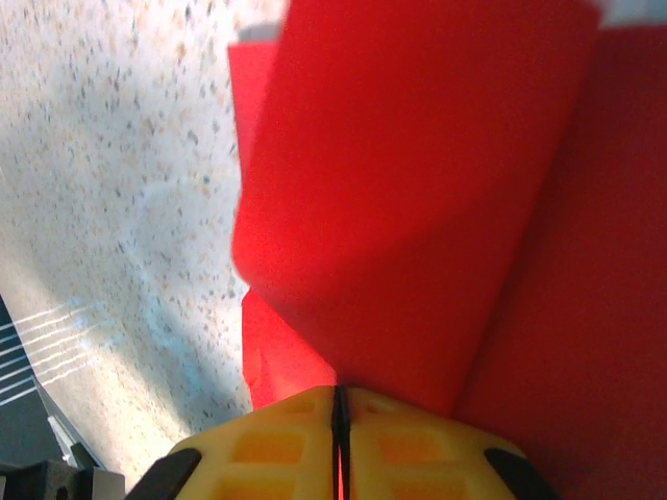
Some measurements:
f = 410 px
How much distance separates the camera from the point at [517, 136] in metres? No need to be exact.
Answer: That's 0.05 m.
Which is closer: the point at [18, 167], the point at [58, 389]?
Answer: Should be the point at [18, 167].
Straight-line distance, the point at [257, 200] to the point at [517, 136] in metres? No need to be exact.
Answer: I get 0.05 m.
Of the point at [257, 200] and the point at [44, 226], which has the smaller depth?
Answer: The point at [257, 200] is closer.
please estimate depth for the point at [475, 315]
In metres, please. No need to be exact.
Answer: About 0.06 m.
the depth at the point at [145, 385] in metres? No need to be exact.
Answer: The point at [145, 385] sits about 0.21 m away.
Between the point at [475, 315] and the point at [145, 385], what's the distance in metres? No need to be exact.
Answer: It's about 0.20 m.
